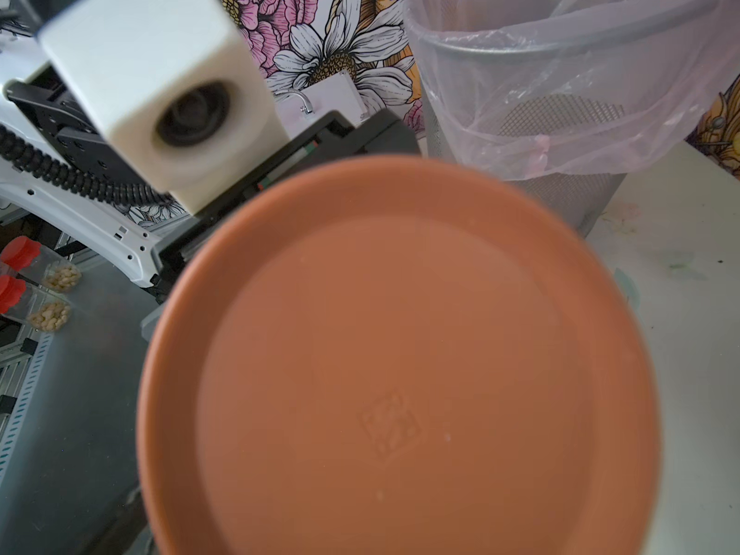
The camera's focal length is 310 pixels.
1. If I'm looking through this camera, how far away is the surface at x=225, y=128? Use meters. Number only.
0.073
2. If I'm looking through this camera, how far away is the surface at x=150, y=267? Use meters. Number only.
0.377
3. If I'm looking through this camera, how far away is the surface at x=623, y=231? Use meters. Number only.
0.470
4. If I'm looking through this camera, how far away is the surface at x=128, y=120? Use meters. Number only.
0.050
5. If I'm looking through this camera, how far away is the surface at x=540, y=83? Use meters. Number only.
0.248
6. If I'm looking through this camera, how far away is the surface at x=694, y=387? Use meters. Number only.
0.365
